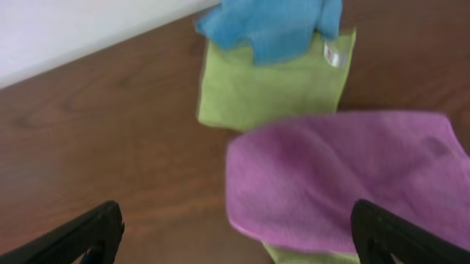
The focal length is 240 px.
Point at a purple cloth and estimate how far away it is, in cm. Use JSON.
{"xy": [313, 162], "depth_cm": 24.3}
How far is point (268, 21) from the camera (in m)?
0.325
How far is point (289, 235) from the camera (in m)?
0.217
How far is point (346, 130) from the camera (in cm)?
25.3
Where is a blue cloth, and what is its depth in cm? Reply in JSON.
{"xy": [273, 24], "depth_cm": 31.7}
